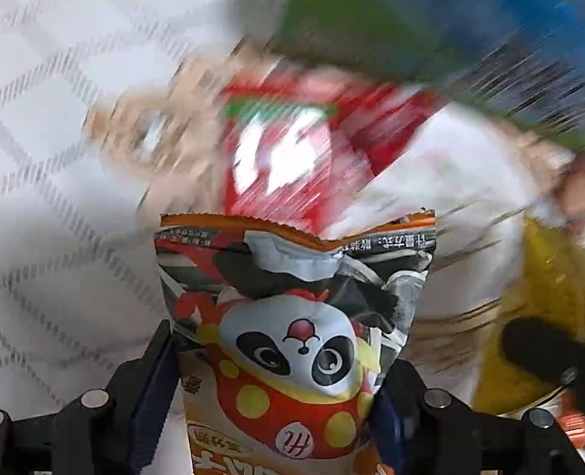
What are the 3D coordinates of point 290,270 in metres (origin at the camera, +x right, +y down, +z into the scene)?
(0.000, 0.007, 0.081)

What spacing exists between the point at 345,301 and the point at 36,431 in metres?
0.077

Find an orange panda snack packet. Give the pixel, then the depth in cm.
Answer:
(291,351), 8.3 cm

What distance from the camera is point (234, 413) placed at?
0.090m

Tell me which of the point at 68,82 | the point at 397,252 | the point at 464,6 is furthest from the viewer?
the point at 68,82

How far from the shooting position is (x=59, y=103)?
0.538 ft

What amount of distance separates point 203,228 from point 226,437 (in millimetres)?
59

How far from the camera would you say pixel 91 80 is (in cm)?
16.8

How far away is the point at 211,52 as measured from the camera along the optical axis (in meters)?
0.185

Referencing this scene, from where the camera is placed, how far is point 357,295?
0.266 ft

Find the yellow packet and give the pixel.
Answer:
(555, 303)

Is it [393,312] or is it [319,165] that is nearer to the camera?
[393,312]

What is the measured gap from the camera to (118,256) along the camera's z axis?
0.175 metres

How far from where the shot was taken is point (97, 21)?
6.58 inches

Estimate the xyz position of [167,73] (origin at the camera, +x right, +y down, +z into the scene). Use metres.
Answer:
(-0.067, -0.089, 0.179)

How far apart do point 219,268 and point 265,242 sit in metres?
0.013

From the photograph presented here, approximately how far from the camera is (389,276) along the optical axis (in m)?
0.081

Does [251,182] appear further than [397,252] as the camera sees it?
Yes
